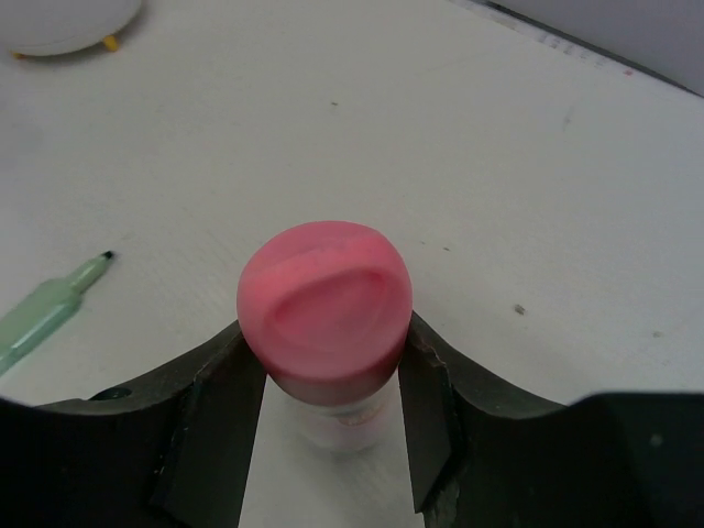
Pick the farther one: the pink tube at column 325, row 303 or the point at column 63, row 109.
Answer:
The point at column 63, row 109
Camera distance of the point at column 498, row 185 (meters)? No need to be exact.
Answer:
Approximately 0.29 meters
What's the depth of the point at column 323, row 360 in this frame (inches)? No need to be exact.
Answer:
Approximately 4 inches
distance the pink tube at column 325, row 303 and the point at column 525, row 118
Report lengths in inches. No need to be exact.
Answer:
Approximately 11 inches
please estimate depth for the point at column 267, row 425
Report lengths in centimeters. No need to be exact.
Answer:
Approximately 22 centimeters
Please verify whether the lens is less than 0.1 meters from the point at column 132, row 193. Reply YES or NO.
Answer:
NO
